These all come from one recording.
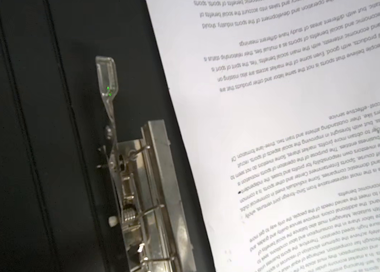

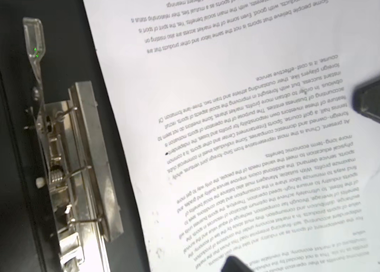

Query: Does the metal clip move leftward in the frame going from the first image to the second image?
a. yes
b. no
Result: a
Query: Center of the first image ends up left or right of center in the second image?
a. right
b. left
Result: b
